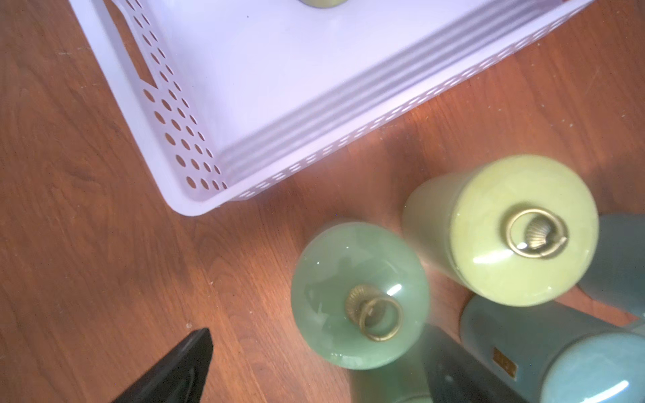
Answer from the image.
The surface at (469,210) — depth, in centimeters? Roughly 12.1 centimeters.
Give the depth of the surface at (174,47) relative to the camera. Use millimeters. Roughly 213 millimeters.
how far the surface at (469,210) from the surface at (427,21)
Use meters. Roughly 0.181 meters.
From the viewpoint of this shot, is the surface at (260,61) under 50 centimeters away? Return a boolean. True
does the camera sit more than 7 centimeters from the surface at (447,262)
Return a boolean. True
